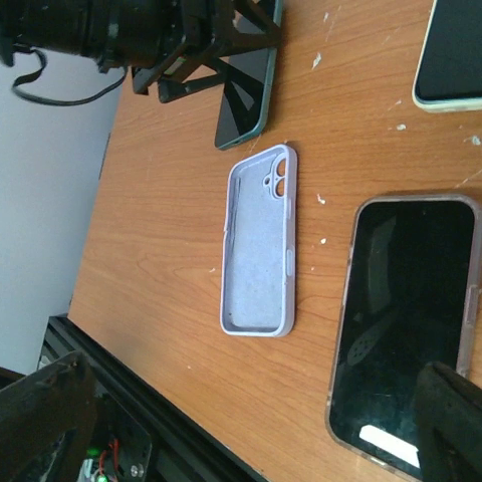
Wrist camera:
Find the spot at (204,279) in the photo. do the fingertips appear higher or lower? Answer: lower
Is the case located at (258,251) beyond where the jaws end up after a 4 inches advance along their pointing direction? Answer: yes
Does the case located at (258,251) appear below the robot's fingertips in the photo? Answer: no
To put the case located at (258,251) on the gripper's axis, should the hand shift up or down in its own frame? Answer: down
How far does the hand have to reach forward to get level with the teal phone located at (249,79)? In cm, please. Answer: approximately 31.1 centimeters
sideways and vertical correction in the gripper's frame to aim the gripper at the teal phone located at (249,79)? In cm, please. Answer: 0.7 centimeters left; 3.6 centimeters up
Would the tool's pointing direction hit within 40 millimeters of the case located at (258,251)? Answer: no
